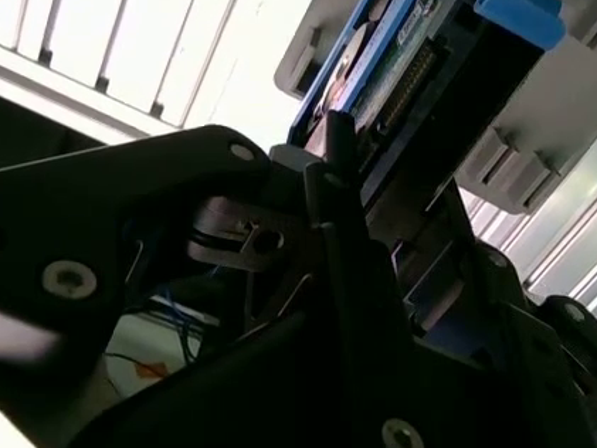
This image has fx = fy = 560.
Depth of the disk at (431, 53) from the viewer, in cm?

12.8

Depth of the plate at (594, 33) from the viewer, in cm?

31.2

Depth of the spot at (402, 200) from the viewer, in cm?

13.8

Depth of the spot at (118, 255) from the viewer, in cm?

8.0

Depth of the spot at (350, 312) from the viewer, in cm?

8.2

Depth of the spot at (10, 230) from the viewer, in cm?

7.6

